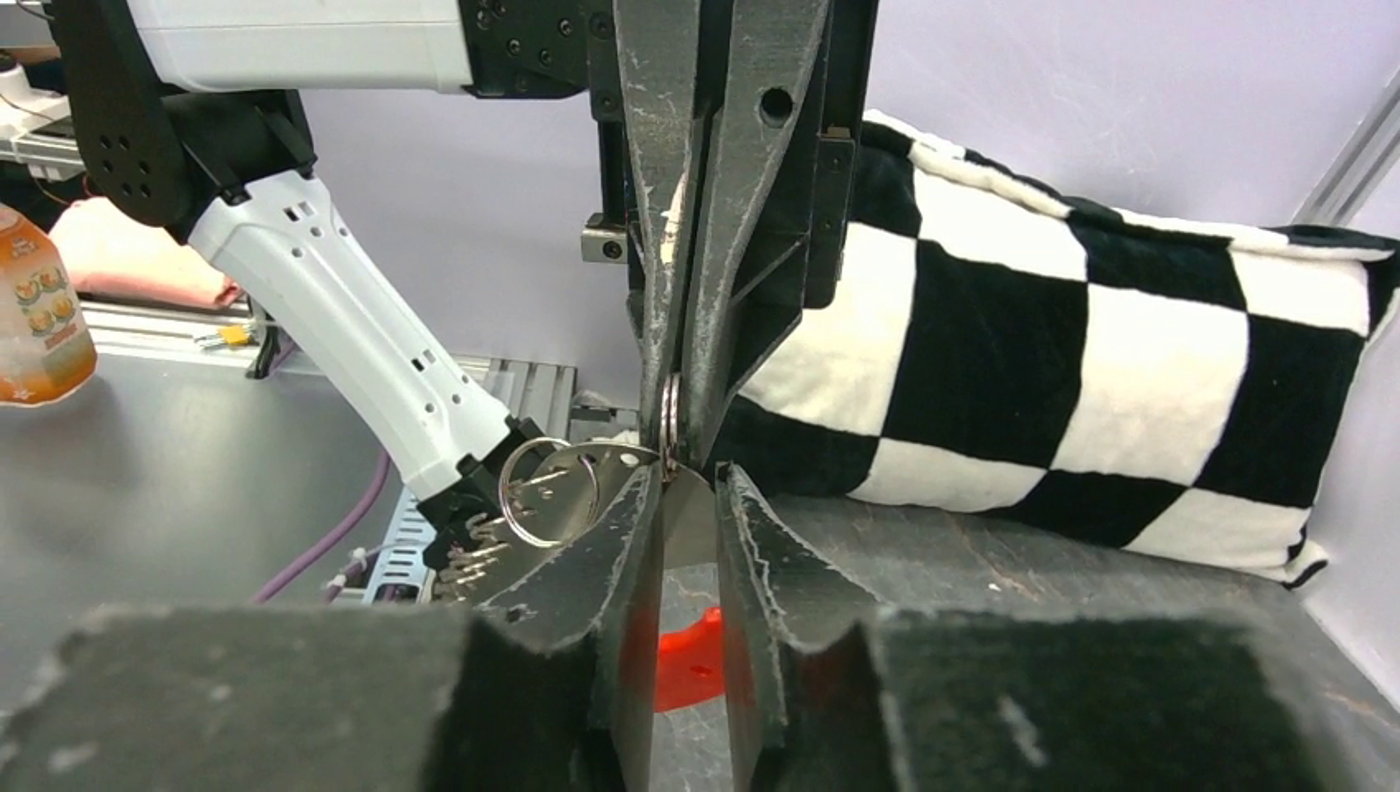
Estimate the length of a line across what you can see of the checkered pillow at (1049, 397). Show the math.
Physical size ≈ 28.2 cm
Edge pixels: (1019, 520), (1096, 206)
Size in the image = sqrt((1096 - 1019)^2 + (520 - 206)^2) = 323 px
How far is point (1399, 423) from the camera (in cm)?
63.9
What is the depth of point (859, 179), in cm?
55.3
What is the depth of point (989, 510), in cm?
65.2
